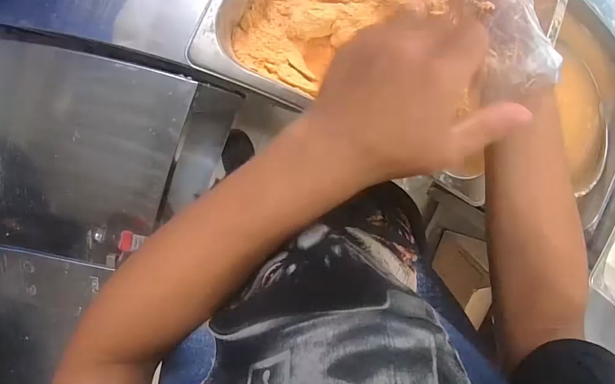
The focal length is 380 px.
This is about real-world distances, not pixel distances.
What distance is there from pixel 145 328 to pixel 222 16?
0.268 m

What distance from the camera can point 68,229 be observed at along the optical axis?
0.470 metres

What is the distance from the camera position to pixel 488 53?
239 mm

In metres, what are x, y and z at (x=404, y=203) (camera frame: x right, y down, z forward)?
(0.118, 0.012, 0.449)

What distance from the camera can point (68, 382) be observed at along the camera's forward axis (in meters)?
0.203

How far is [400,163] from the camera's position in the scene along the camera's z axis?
0.728ft

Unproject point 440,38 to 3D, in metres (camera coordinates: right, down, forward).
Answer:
(0.081, -0.095, 0.204)

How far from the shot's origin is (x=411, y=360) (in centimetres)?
12.5

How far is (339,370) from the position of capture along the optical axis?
0.119m

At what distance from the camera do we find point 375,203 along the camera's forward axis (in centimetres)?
38.7

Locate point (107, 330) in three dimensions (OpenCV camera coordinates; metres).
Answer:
(-0.135, 0.090, 0.214)

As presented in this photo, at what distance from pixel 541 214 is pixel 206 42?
11.92 inches

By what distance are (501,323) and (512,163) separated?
145mm

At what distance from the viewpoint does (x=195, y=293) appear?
8.71 inches

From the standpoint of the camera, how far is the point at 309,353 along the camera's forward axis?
0.137 metres
